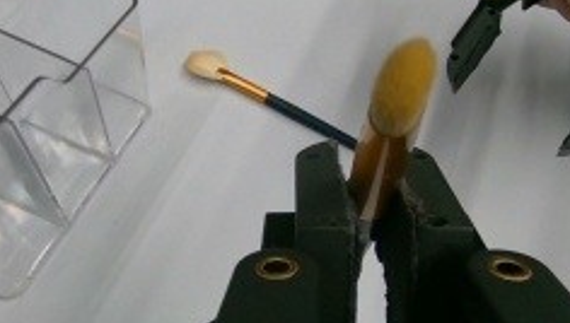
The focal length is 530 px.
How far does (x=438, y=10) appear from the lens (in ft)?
1.260

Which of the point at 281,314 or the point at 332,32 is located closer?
the point at 281,314

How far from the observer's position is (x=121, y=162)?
0.958ft

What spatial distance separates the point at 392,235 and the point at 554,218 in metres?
0.264

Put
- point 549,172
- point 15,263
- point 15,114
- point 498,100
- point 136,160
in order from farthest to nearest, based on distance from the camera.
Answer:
point 498,100
point 549,172
point 136,160
point 15,263
point 15,114

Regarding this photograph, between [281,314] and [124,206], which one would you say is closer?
[281,314]

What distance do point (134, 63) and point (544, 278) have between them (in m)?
0.230

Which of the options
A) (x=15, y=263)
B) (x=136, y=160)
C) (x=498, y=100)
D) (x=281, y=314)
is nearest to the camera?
(x=281, y=314)

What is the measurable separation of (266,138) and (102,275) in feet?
0.379

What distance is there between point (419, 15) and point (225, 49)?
146mm

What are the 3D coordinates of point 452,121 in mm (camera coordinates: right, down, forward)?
(109, -26, 335)

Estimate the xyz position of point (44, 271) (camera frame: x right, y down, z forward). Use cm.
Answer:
(-11.5, 5.3, 25.8)

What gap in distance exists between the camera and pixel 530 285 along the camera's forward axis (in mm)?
67

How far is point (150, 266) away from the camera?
265mm

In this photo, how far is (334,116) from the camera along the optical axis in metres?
0.324

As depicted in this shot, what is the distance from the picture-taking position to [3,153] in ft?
0.626

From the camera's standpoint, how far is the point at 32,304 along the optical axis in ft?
0.821

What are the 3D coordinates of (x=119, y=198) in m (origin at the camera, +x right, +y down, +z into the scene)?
(-0.086, 0.020, 0.281)

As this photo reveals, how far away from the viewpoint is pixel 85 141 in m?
0.248

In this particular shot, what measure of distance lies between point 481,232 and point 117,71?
21.5cm

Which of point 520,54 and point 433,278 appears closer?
point 433,278

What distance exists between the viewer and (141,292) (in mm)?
259

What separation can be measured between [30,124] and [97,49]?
0.141 feet
